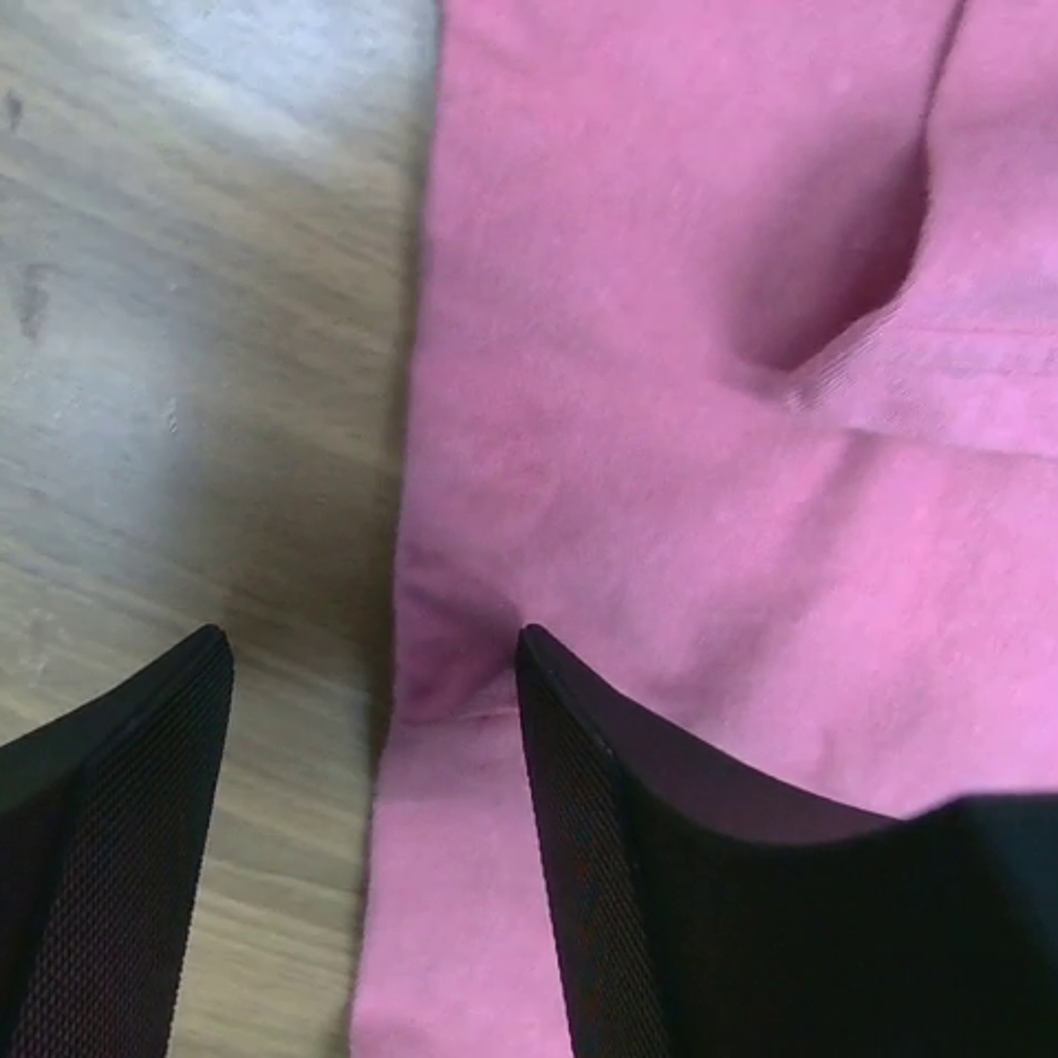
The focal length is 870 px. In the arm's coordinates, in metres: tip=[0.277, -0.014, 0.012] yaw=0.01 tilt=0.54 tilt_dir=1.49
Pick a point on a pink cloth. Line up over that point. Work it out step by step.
Pink cloth: pixel (759, 428)
Spot straight below the gripper: (371, 626)
Offset right in the image ~ 0.064 m
Offset up in the image ~ 0.034 m
Image right, in the arm's axes = (cos(yaw), sin(yaw)) = (cos(0.01), sin(0.01)) = (1.000, 0.010)
Image up, in the arm's axes = (-sin(yaw), cos(yaw)) = (-0.010, 1.000)
Move = offset right * image right + offset up * image up = 0.064 * (1.000, 0.010) + 0.034 * (-0.010, 1.000) = (0.064, 0.035) m
Target = tip + move = (0.277, -0.014) + (0.064, 0.035) = (0.341, 0.021) m
Length of the move = sqrt(0.064**2 + 0.035**2) = 0.073 m
Already lined up (within 0.02 m)? 0.073 >= 0.02, so no
